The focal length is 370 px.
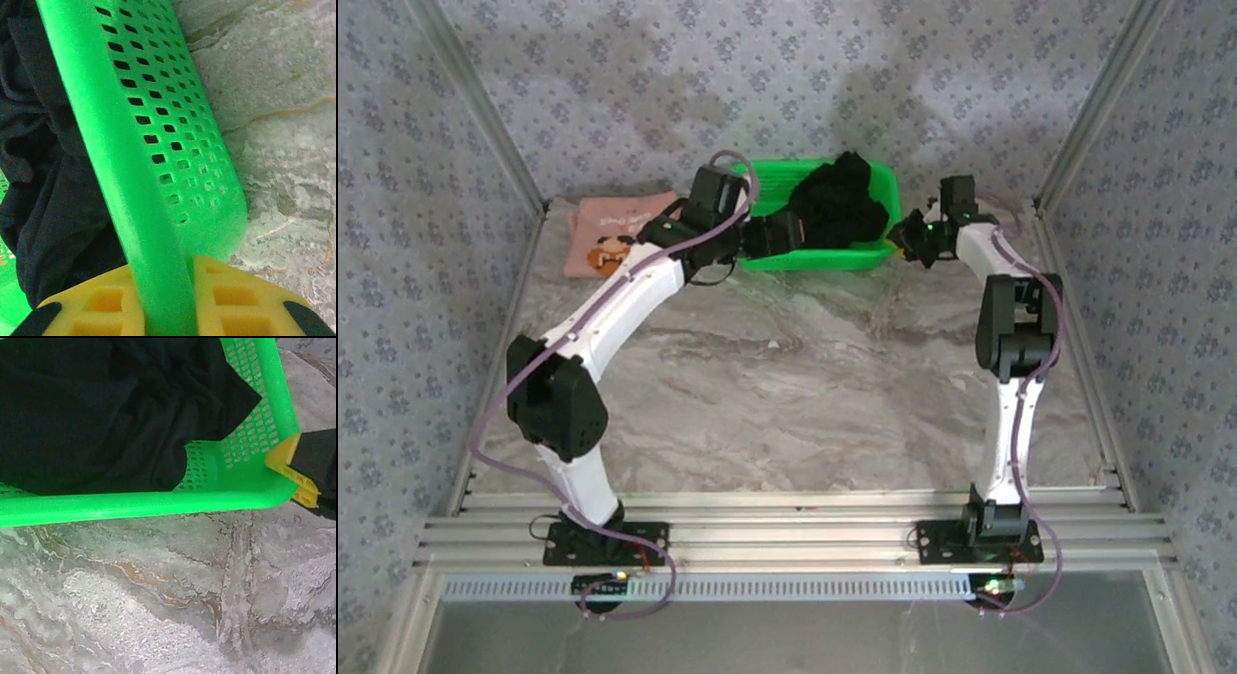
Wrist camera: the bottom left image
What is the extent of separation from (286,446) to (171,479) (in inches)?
4.31

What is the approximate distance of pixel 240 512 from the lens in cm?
43.2

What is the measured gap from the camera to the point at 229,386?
38.6cm

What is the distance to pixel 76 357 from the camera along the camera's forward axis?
305mm

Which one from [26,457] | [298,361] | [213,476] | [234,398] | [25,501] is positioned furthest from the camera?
[298,361]

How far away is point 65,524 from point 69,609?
0.075 m

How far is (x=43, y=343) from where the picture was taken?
0.301 meters

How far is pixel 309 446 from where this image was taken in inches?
12.72

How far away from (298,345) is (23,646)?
1.830 ft

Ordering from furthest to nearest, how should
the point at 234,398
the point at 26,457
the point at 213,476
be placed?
1. the point at 213,476
2. the point at 234,398
3. the point at 26,457

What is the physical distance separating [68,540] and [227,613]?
7.15 inches

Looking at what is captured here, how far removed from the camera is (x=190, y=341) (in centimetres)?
36.1

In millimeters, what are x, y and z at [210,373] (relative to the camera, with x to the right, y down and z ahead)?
(41, -128, 365)

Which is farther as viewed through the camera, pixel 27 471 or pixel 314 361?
pixel 314 361

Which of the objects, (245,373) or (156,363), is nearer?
(156,363)

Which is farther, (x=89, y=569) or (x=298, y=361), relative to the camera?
(x=298, y=361)

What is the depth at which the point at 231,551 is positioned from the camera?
16.08 inches

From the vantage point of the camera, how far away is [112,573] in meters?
0.335

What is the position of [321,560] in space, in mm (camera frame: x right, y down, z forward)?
(200, 71, 475)

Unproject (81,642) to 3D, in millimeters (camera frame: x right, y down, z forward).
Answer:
(-74, 116, 304)

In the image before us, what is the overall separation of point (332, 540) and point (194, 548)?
22.2cm

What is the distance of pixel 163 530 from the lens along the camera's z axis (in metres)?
0.375

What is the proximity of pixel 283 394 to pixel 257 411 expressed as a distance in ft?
0.097
